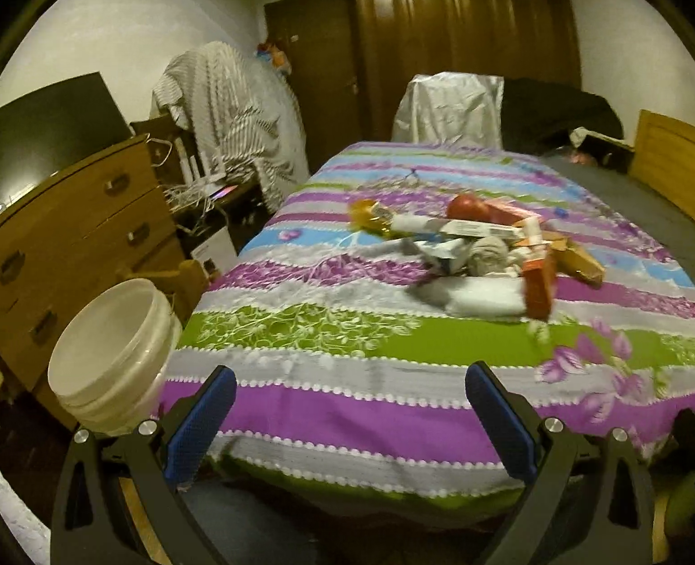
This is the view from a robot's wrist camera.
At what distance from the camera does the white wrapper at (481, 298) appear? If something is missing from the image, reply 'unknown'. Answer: 266 mm
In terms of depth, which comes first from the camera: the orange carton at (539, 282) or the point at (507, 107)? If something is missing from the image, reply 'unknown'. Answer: the orange carton at (539, 282)
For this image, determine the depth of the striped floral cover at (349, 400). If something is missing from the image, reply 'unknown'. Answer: 208 mm
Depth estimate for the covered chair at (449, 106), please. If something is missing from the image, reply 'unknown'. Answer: 1365 mm
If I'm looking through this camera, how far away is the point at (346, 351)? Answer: 249 mm
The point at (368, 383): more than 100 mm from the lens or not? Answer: yes
